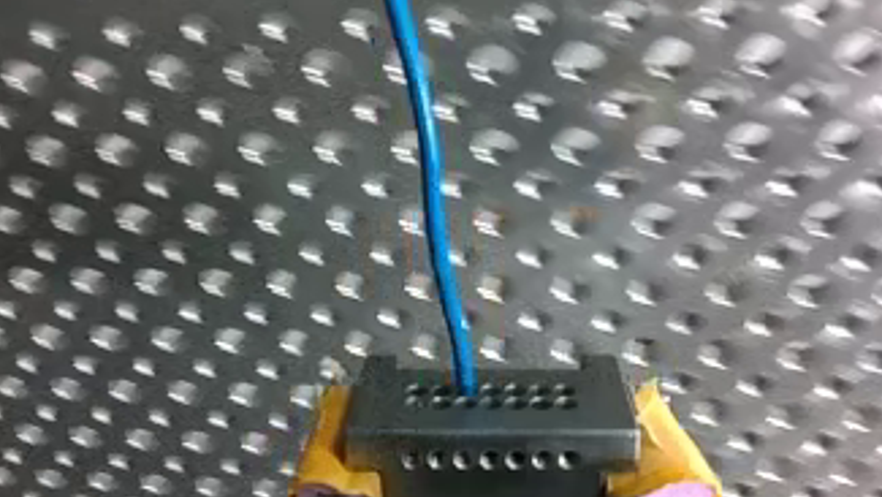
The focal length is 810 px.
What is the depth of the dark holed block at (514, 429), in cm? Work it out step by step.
Actual span ≈ 4.0 cm
Endpoints: (346, 429), (636, 429)
Span in the image = 636 − 346 = 290 px
Depth = focal length × actual span ÷ span in the image = 810 × 4.0 ÷ 290 = 11.2 cm
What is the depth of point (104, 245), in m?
0.23
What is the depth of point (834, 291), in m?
0.21
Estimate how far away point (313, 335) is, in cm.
23.8
